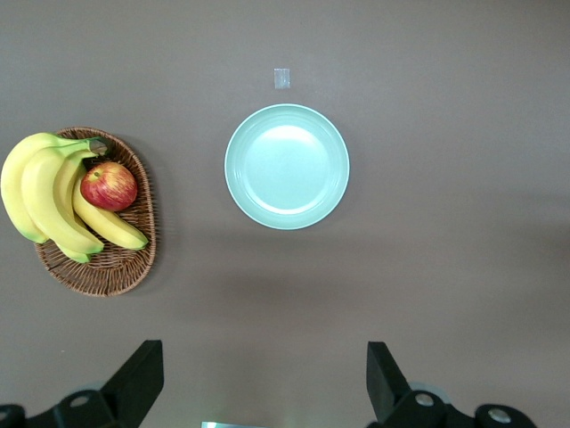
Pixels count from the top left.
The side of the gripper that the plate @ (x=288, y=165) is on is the right.
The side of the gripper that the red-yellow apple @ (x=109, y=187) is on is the left.
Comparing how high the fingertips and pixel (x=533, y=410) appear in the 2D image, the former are higher.
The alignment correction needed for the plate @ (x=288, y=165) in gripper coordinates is 1.0 cm right and 11.2 cm up.
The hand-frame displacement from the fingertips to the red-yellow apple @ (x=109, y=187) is 25.2 cm left, 7.6 cm up and 34.8 cm forward.
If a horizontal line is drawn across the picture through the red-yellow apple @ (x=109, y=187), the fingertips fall below it.
